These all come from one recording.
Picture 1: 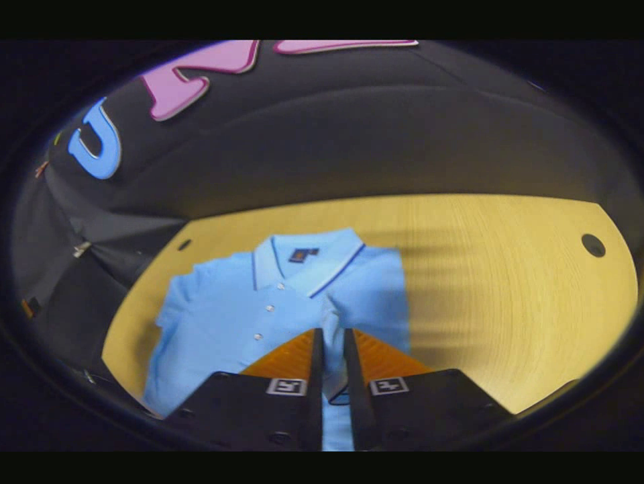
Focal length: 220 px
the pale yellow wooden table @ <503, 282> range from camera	0.183m.
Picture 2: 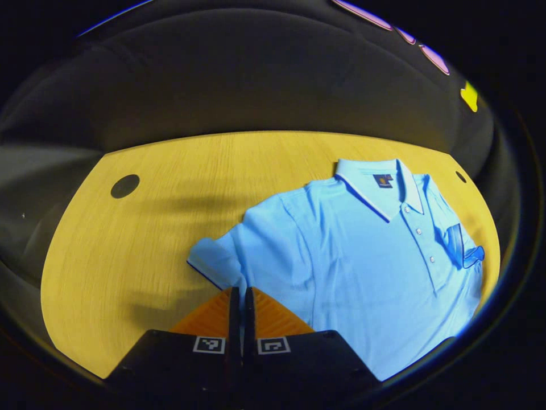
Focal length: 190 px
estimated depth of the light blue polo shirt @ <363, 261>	0.171m.
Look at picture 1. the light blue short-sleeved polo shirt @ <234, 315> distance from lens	0.271m.
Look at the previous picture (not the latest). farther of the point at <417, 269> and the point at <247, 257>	The point at <247, 257>.
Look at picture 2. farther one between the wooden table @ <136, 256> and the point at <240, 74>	The point at <240, 74>.
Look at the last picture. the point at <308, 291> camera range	0.149m.
